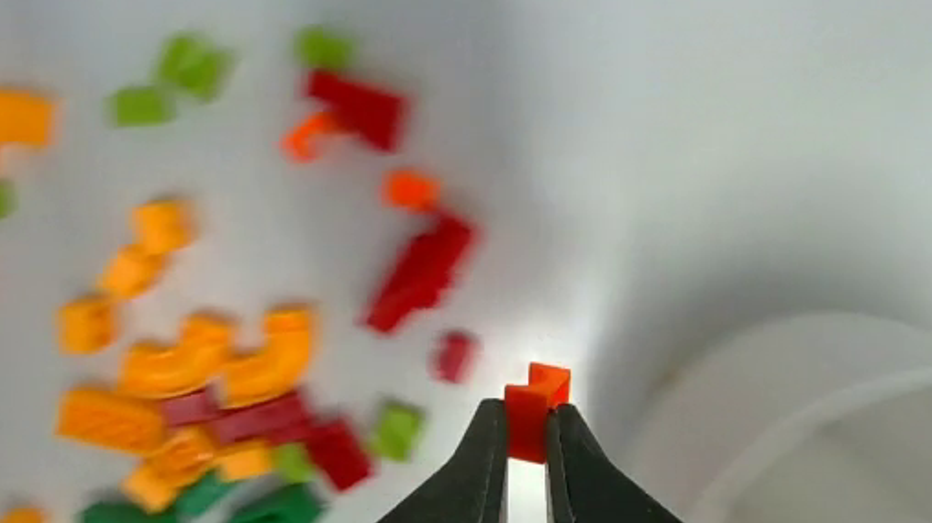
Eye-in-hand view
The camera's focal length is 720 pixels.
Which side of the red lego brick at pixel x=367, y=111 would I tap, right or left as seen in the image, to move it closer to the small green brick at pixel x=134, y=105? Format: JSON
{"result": "right"}

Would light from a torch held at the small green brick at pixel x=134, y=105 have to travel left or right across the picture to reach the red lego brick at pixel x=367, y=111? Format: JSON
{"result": "right"}

